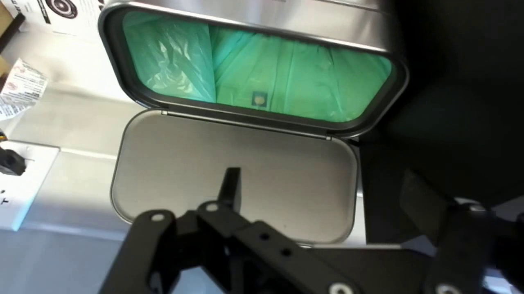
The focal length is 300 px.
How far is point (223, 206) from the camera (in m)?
0.12
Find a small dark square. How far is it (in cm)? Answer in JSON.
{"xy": [259, 98], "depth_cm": 31.2}
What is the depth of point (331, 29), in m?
0.22
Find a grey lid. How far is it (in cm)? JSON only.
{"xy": [287, 171], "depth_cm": 29.1}
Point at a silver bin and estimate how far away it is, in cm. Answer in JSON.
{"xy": [294, 16], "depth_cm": 21.6}
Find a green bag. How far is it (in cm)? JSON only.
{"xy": [302, 78], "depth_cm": 33.1}
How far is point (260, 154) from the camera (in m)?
0.29
